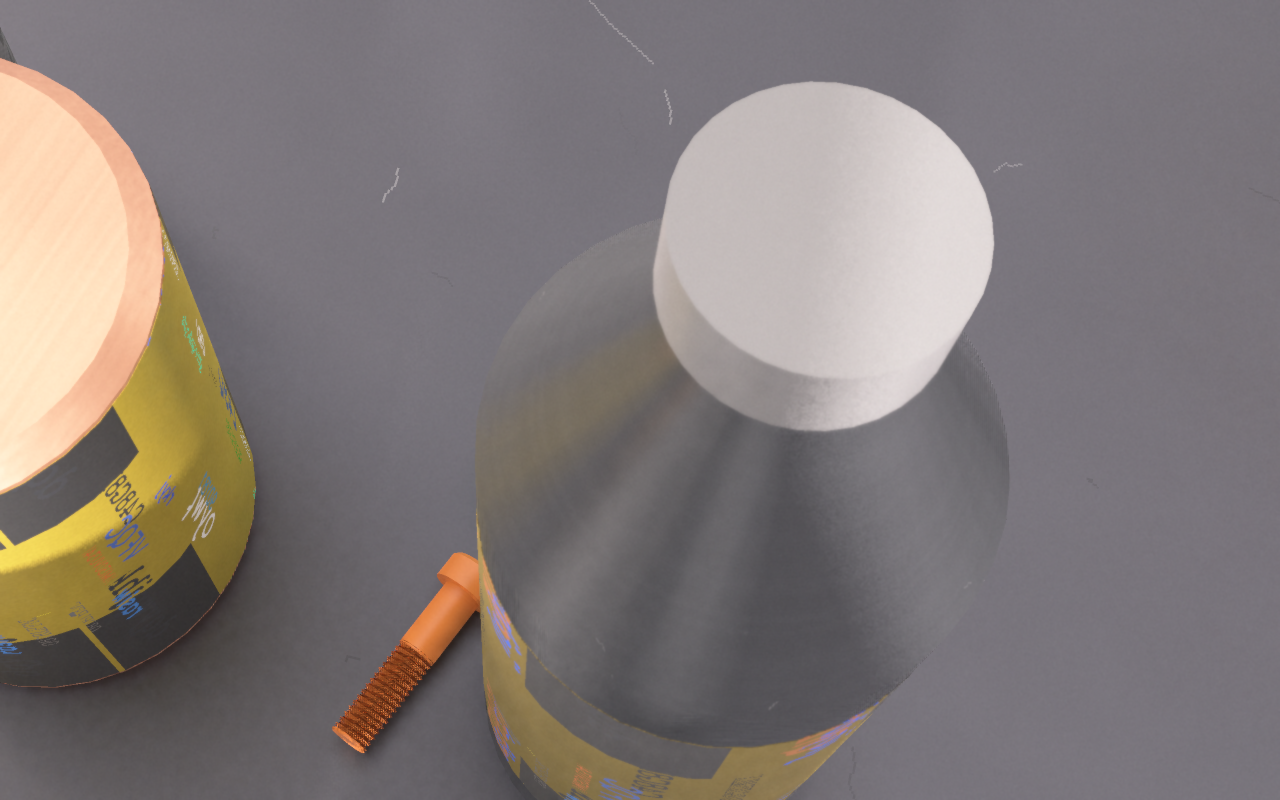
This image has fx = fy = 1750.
In the depth comparison of the bolt located at (414,652) and the bottle located at (739,467), the closer one is the bottle.
The depth gap between the spot at pixel (513,653) and the farther spot at pixel (837,70) is 15.9 cm.
The 3D distance between the spot at pixel (513,653) and the bolt located at (414,652) comes to 9.9 cm.
The spot at pixel (845,127) sits 16.2 cm from the camera.
The spot at pixel (1264,514) is farther from the camera than the spot at pixel (538,700) by 12.1 cm.
Seen from the camera, the spot at pixel (764,41) lies at a depth of 39.6 cm.
